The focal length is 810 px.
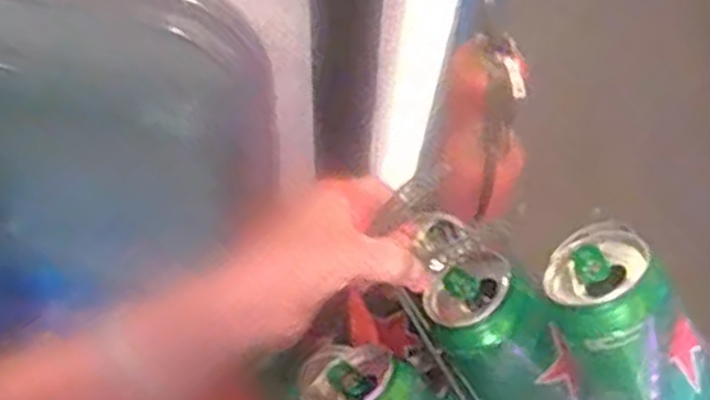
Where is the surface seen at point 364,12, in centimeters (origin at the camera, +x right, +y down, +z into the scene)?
(0.9, -17.7, 77.0)

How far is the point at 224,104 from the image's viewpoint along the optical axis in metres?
0.976

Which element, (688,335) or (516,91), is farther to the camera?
(516,91)

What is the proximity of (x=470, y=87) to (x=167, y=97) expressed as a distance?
684 mm

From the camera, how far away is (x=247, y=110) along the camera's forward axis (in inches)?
38.62

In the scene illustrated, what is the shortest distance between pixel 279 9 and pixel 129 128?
0.864 feet

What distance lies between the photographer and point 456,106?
4.896 feet

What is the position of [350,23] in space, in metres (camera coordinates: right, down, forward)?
(-0.004, -0.167, 0.777)

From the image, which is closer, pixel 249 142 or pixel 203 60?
pixel 203 60

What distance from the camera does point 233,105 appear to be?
3.212 ft

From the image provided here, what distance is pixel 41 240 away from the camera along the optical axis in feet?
3.556

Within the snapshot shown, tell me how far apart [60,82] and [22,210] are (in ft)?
0.702

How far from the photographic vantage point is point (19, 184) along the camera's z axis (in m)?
1.043

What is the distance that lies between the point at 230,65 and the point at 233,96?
0.160 ft

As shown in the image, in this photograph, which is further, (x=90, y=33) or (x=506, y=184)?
(x=506, y=184)

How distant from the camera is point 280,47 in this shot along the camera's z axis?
35.45 inches

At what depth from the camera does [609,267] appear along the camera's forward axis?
41.6 cm

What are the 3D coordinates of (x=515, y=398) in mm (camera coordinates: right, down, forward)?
(101, 125, 502)

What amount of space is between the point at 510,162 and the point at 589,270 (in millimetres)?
1045

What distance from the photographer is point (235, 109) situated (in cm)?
98.4

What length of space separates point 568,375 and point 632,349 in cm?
9.6

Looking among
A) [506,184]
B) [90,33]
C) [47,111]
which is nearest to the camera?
[90,33]

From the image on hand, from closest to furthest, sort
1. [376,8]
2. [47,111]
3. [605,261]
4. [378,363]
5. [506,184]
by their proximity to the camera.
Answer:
[605,261], [378,363], [376,8], [47,111], [506,184]
